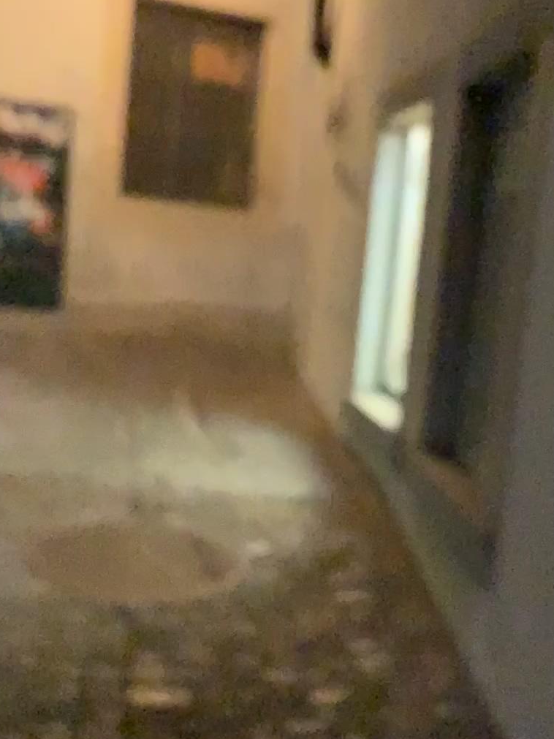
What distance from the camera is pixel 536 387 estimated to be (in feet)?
8.78

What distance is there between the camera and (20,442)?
490 centimetres

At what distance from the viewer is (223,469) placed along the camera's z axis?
4835 mm

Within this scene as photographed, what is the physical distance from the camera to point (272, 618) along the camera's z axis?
11.0ft

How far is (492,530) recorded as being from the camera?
2.96 metres

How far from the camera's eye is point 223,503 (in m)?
4.41

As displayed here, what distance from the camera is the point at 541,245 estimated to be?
2.72 m

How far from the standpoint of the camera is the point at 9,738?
8.24 feet
